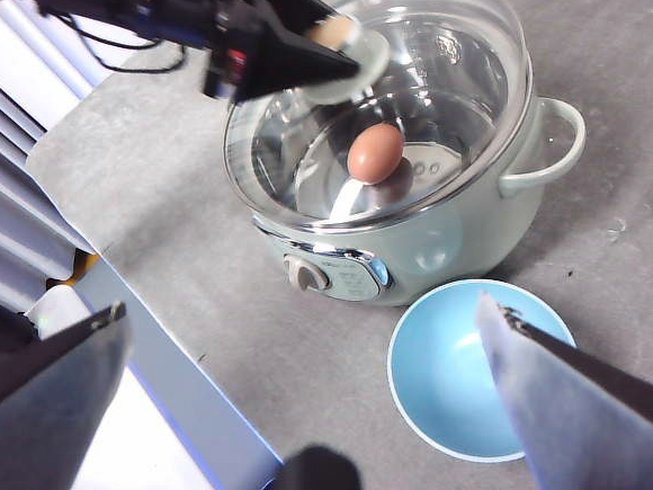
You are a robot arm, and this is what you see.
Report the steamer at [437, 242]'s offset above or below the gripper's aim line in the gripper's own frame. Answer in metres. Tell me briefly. Move 0.069 m down.
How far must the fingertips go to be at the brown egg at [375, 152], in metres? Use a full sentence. The brown egg at [375, 152] sits 0.309 m from the gripper's fingertips.
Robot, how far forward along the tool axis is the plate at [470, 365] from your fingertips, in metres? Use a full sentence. Depth-wise, along the approach, the plate at [470, 365] lies in front of the fingers by 0.199 m.
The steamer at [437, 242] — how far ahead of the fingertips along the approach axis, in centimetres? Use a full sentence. Along the tool axis, the steamer at [437, 242] sits beyond the tool tip by 20.2 cm.
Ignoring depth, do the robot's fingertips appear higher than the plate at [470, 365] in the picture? Yep.
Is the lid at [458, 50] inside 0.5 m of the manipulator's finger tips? Yep.
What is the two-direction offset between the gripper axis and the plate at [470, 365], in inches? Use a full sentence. It's 4.7 in to the right and 6.6 in down in the gripper's frame.
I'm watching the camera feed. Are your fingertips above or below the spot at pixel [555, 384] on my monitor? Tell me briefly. The fingertips appear above the spot at pixel [555, 384] in the picture.
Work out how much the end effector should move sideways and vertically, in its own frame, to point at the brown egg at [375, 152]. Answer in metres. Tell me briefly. Go 0.056 m to the right and 0.030 m down.
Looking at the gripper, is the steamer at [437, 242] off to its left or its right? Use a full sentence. The side of the gripper that the steamer at [437, 242] is on is the right.
